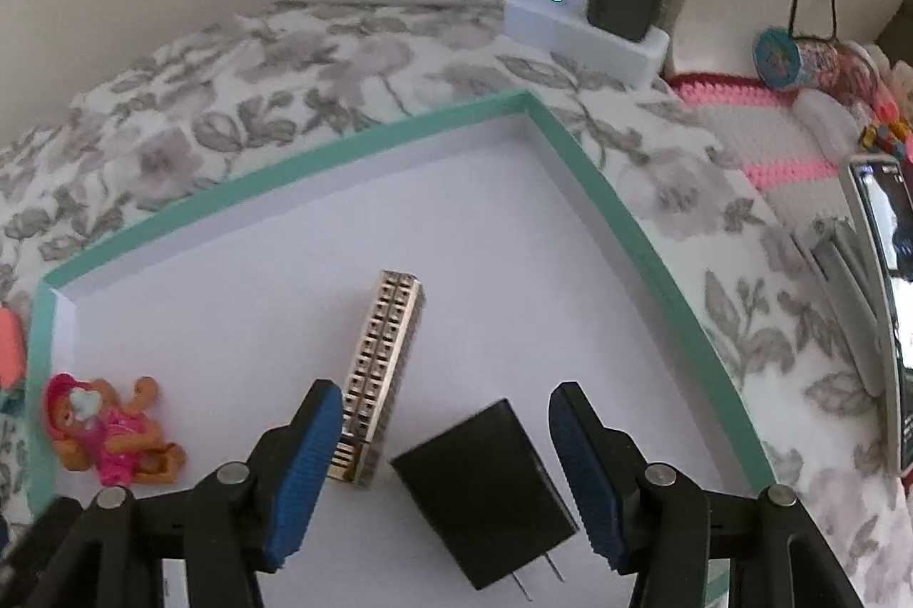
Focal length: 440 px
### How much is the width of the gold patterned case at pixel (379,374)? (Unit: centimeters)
The gold patterned case at pixel (379,374): about 1.8 centimeters.

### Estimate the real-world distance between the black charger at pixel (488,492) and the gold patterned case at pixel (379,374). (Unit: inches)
Just about 2.2 inches.

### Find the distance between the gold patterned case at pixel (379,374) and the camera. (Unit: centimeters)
It's 14.8 centimeters away.

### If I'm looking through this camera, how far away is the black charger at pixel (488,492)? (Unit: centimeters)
It's about 11.9 centimeters away.

